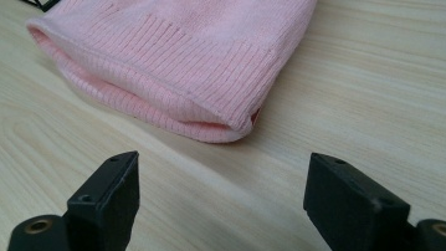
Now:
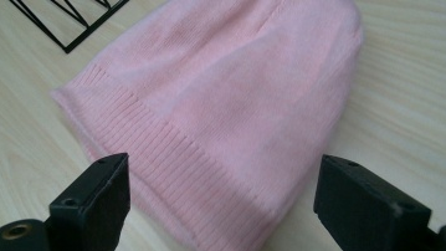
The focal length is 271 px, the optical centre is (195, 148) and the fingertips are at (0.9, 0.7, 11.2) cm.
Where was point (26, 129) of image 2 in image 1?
[1, 77]
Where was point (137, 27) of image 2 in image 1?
out of view
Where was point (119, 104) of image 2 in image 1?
[100, 13]
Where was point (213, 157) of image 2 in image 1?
[201, 39]
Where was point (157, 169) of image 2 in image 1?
[143, 56]
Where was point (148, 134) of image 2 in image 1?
[132, 28]
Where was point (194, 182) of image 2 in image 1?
[185, 57]
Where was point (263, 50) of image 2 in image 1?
out of view
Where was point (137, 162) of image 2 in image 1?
[121, 54]
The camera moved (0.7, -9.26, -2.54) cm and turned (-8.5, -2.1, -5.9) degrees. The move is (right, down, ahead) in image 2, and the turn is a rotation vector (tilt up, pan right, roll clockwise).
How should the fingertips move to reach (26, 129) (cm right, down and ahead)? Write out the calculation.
Match in image 1: (1, 77)
Lens distortion: small
With the camera's turn undone = (1, 77) rotated by (8.5, 2.1, 5.9) degrees = (16, 14)
Parallax in y = 14 - 129 = -115 px
Pixels from centre = 14 - 148 = -134 px
Depth = (focal length * move down - pixels from centre * move ahead) / parallax = (271 * (-9.26) - (-134) * (-2.54)) / (-115) = (-2509.46 - 340.36) / (-115) = -2849.82 / (-115) = 24.8 cm
Right of the camera = (x - centre x) * depth / focal length = (26 - 195) * 24.8 / 271 = -15.5 cm
Down from the camera = (y - centre y) * depth / focal length = (129 - 148) * 24.8 / 271 = -1.7 cm
From the fingertips = (right, down, depth) - fingertips = (-15.5, -1.7, 24.8) - (0.9, 0.7, 11.2) = (-16.4, -2.4, 13.6) cm
Between the fingers? no
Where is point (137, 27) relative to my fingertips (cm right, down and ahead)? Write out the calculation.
Match in image 1: out of view, so can't triangulate
Depth by eye ~ 21.0 cm
Right of the camera = (x - centre x) * depth / focal length = (137 - 195) * 21.0 / 271 = -4.5 cm
Down from the camera = (y - centre y) * depth / focal length = (27 - 148) * 21.0 / 271 = -9.4 cm
From the fingertips = (right, down, depth) - fingertips = (-4.5, -9.4, 21.0) - (0.9, 0.7, 11.2) = (-5.4, -10.1, 9.8) cm
Between the fingers? no
